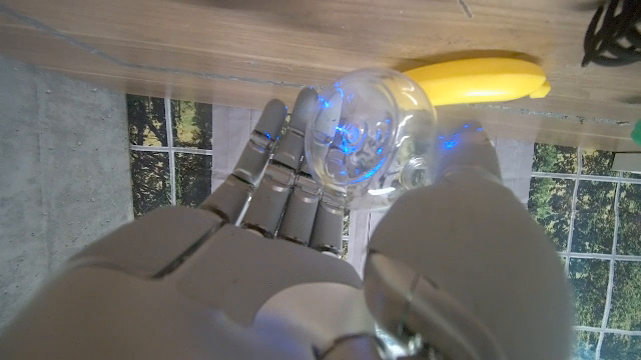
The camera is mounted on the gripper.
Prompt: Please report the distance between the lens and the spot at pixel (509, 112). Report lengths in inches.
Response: About 13.4 in from the camera.

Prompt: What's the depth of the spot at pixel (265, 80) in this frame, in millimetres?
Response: I'd say 326 mm.

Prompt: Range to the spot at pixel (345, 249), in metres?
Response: It's 0.630 m away.

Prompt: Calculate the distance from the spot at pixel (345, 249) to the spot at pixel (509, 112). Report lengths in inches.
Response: My estimate is 17.8 in.

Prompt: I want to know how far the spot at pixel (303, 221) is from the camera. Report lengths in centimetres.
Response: Maybe 10.9 cm.

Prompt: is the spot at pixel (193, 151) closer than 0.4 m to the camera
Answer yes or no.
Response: No.

